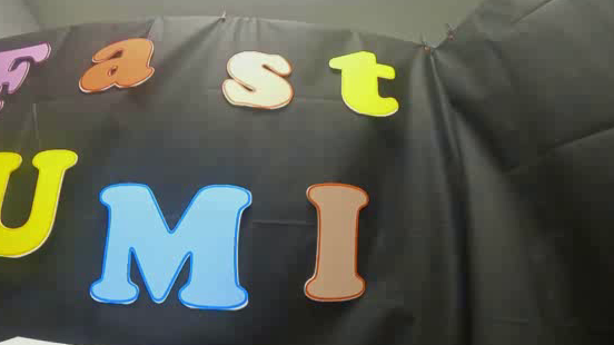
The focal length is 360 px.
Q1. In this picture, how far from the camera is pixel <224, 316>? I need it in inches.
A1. 27.1 inches

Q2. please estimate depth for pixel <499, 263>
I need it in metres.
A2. 0.662 metres

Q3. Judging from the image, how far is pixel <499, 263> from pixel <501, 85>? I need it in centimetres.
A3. 47.9 centimetres

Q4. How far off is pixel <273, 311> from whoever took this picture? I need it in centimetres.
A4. 71.6 centimetres

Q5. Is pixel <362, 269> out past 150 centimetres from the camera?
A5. nope

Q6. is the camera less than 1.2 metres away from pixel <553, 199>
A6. yep

